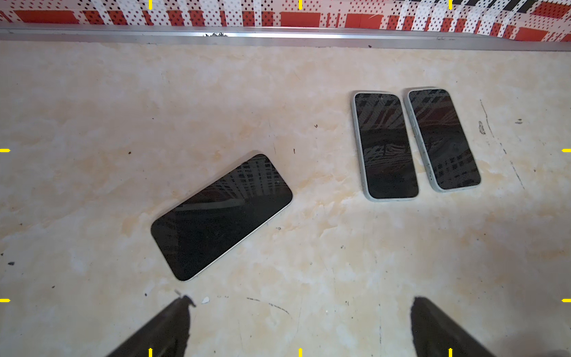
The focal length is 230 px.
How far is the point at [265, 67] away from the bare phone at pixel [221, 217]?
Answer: 21.0 centimetres
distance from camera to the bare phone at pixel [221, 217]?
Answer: 25.9 centimetres
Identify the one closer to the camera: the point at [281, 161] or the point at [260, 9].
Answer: The point at [281, 161]
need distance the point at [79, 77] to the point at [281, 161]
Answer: 27.1 centimetres
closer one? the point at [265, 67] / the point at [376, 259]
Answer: The point at [376, 259]
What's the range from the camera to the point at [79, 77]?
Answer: 30.8 centimetres
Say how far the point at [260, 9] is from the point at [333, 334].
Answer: 43.4 centimetres
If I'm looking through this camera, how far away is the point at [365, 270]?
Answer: 26.0 centimetres
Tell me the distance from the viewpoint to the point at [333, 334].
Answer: 23.8 centimetres
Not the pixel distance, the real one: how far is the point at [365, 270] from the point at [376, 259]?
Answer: 1.9 centimetres
